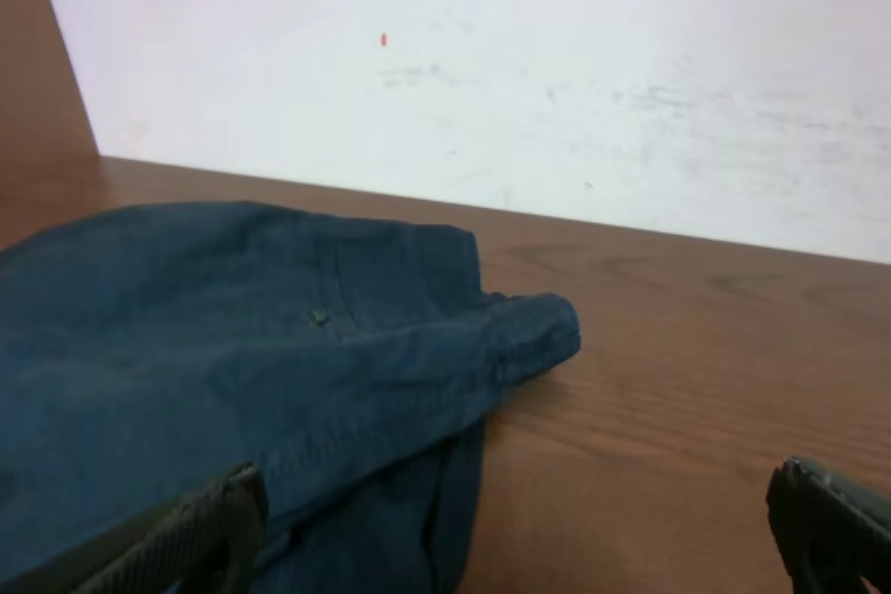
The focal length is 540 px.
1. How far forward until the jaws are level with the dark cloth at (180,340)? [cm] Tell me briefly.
14.5 centimetres or so.
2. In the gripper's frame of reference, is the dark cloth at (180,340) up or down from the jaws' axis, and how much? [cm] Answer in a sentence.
It's 5.6 centimetres down.
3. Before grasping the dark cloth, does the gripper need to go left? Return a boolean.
True
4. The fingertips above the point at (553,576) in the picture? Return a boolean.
True.
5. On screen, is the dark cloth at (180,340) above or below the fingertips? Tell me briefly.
The dark cloth at (180,340) appears above the fingertips in the 2D image.
